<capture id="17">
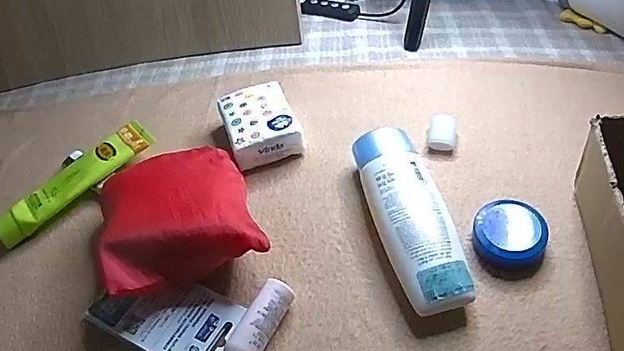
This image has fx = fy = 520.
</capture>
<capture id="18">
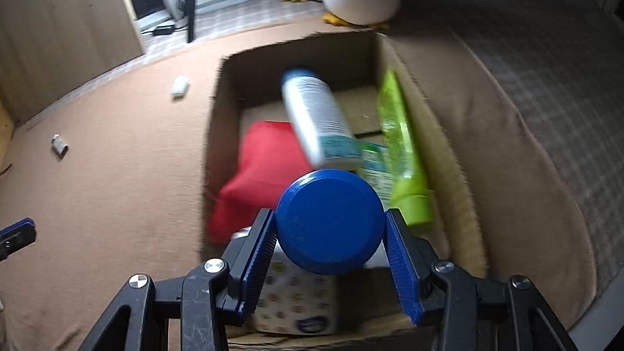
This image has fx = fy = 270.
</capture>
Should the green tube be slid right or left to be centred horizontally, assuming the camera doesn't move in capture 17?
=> right
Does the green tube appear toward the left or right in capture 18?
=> right
